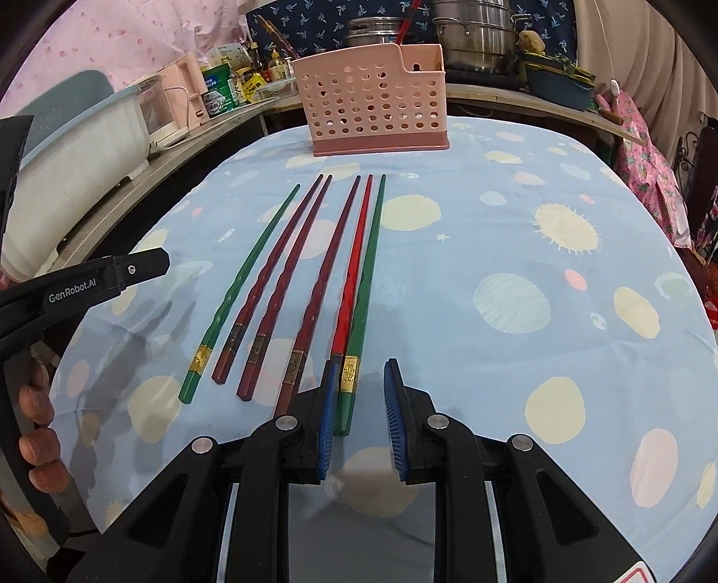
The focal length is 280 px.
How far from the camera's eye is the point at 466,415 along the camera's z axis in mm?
112

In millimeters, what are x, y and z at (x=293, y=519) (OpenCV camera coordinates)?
(-30, 95, 91)

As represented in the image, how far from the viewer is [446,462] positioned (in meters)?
0.060

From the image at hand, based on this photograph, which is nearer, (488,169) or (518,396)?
(518,396)

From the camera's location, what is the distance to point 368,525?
0.087 m

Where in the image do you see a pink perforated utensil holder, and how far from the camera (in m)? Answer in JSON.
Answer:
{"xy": [375, 106], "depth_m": 0.274}

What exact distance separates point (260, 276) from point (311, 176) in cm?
16.2

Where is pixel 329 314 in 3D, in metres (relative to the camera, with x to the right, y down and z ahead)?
(-0.018, 0.008, 0.163)

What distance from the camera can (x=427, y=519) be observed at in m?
0.085

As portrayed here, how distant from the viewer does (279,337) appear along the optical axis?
0.157 m

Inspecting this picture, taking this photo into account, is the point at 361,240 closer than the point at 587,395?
No

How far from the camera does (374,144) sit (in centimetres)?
31.5

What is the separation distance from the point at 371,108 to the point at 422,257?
0.760 ft

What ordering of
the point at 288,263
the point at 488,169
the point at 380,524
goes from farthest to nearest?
the point at 488,169, the point at 288,263, the point at 380,524

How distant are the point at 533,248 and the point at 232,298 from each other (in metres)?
0.219

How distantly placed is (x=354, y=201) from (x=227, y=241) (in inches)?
4.88

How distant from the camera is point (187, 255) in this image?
0.237 m

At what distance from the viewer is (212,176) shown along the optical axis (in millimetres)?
388
